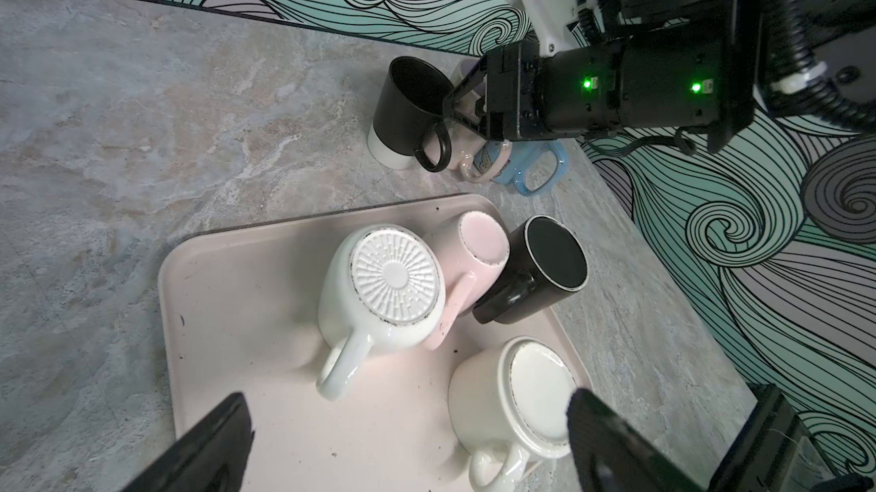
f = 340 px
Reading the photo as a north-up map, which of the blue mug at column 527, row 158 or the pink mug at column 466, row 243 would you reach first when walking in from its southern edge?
The pink mug
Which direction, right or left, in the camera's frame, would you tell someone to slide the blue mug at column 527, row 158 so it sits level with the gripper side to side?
Left
